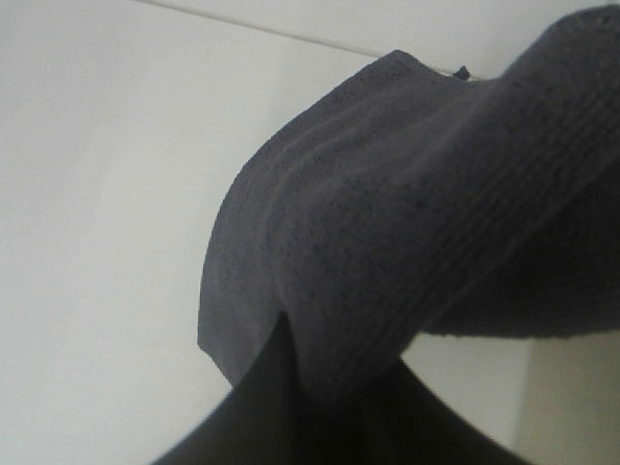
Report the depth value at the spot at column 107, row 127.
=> 18.0in.
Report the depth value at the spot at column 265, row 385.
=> 3.4in.
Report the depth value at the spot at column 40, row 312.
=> 16.8in.
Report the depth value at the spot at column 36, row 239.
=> 17.3in.
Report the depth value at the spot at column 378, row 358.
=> 3.6in.
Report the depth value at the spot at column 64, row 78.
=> 18.4in.
